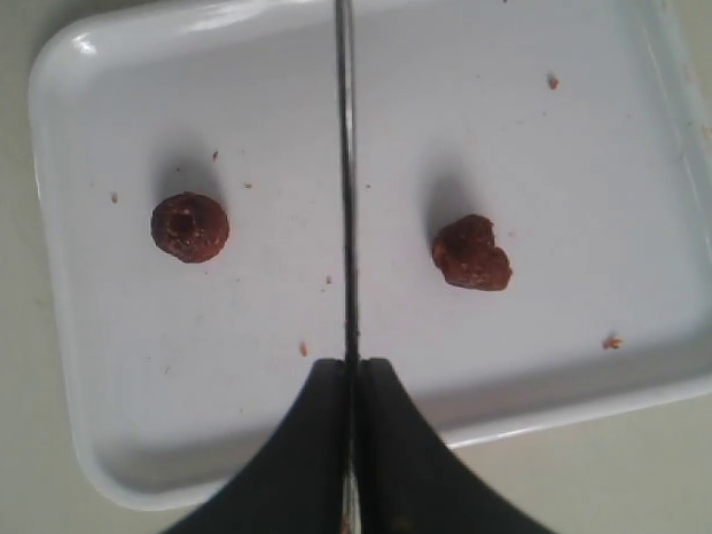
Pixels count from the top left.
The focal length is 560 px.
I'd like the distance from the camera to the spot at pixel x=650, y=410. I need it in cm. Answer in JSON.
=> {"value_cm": 22.1}
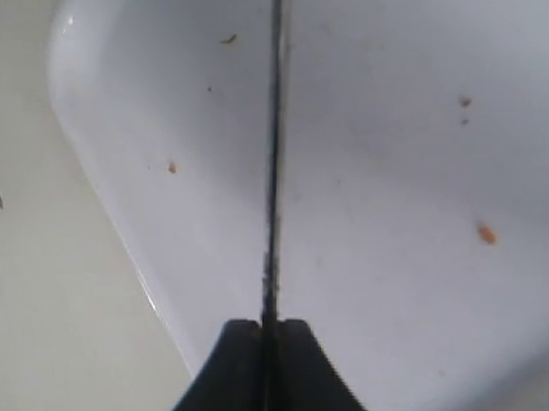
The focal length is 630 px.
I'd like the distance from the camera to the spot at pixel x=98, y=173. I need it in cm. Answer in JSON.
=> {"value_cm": 21.7}
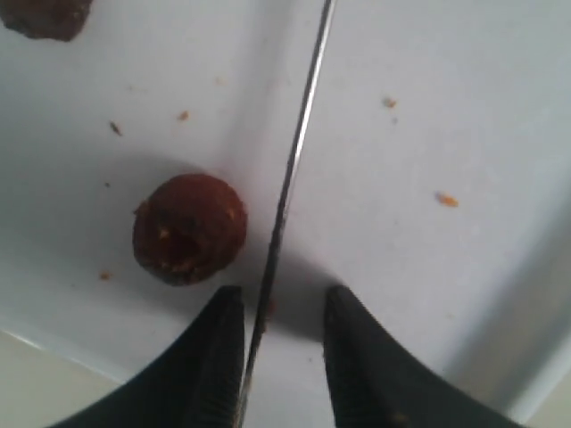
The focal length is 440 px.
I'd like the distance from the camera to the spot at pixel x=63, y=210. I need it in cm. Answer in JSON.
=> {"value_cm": 12.5}
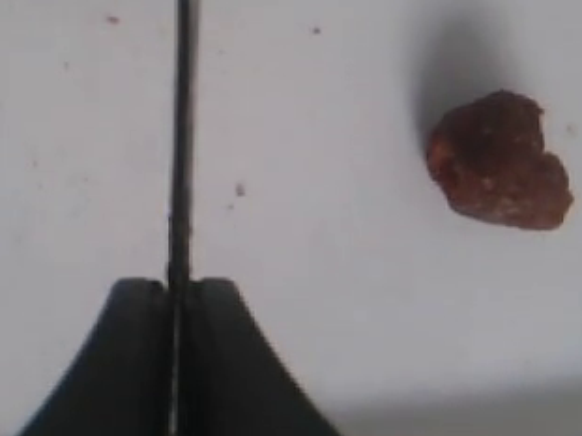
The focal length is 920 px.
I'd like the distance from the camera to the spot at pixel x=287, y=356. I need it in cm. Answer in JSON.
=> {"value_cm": 21.6}
